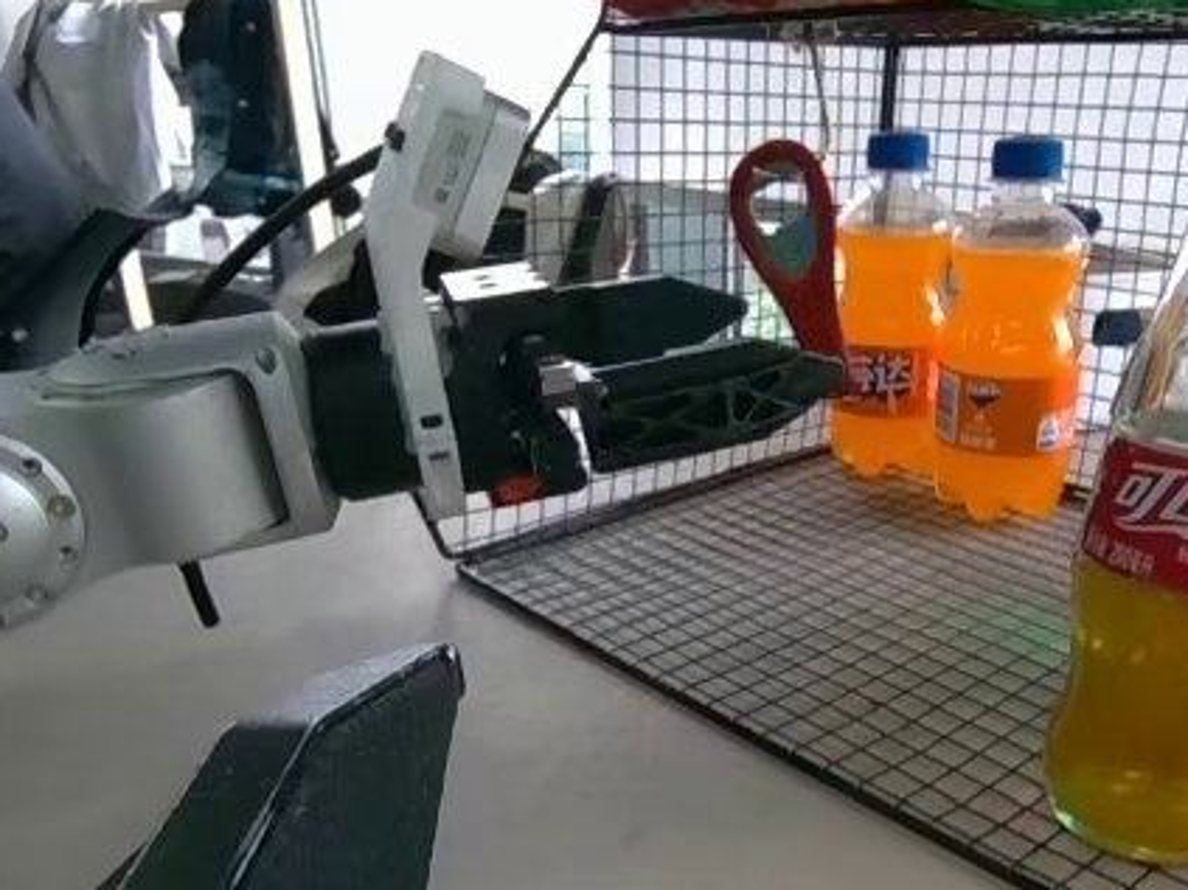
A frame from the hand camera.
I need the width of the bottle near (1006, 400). Around 52 mm.
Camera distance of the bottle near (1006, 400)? Around 464 mm.
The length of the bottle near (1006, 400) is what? Around 157 mm.
